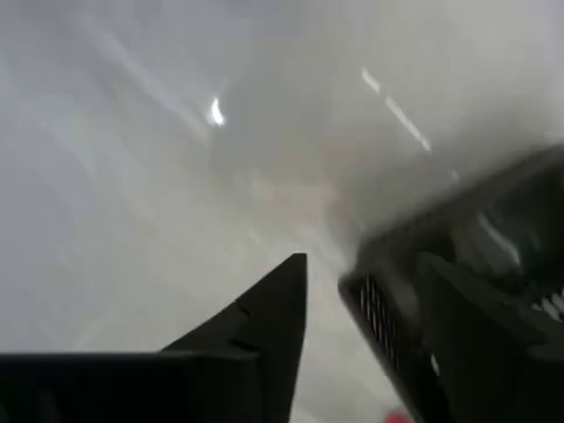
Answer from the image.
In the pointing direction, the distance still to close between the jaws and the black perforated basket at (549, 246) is 111 mm.
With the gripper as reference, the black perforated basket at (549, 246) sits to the right.
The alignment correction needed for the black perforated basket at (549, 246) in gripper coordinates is 117 mm right and 43 mm down.
